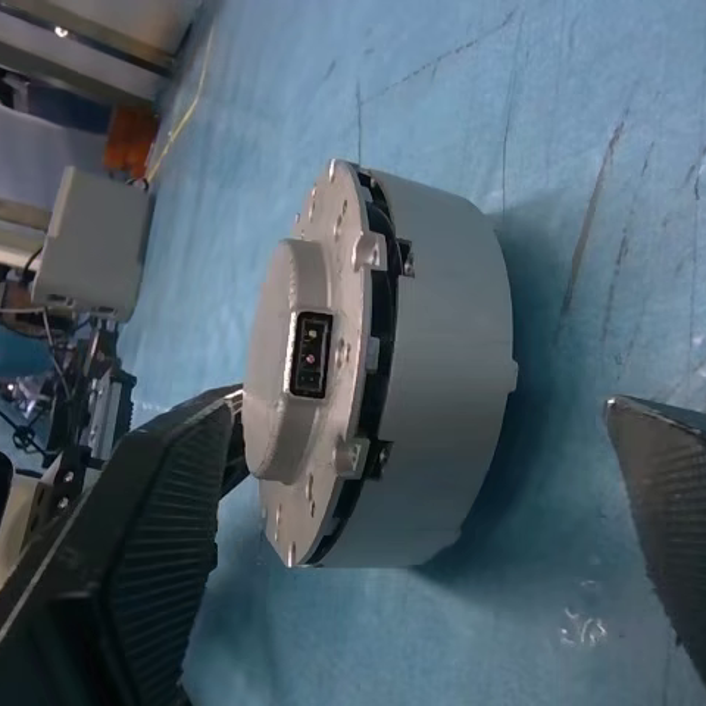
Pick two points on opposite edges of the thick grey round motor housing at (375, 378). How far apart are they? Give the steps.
Physical span ≈ 7.7 cm
Endpoints: (320, 565), (432, 189)
Span in the image = √((432 − 320)² + (565 − 189)²) = 392 px
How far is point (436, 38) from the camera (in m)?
0.192
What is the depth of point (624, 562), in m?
0.098
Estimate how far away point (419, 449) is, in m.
0.099
